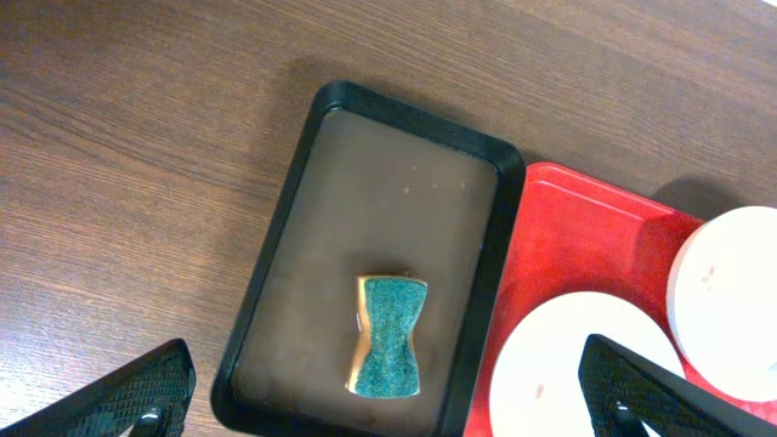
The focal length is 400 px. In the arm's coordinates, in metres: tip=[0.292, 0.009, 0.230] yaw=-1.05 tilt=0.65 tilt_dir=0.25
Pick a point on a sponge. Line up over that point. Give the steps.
Sponge: pixel (392, 295)
Going straight down, the gripper lands at: (331, 305)
Offset right in the image ≈ 0.047 m
Offset up in the image ≈ 0.009 m
Image right, in the arm's axes = (cos(yaw), sin(yaw)) = (cos(-1.05), sin(-1.05)) = (0.498, -0.867)
Image up, in the arm's axes = (-sin(yaw), cos(yaw)) = (0.867, 0.498)
Move = offset right * image right + offset up * image up = 0.047 * (0.498, -0.867) + 0.009 * (0.867, 0.498) = (0.031, -0.036) m
Target = tip + move = (0.292, 0.009) + (0.031, -0.036) = (0.323, -0.027) m
Distance to move = sqrt(0.031^2 + (-0.036)^2) = 0.048 m
Lined up to begin with (within 0.02 m)? 0.048 >= 0.02, so no
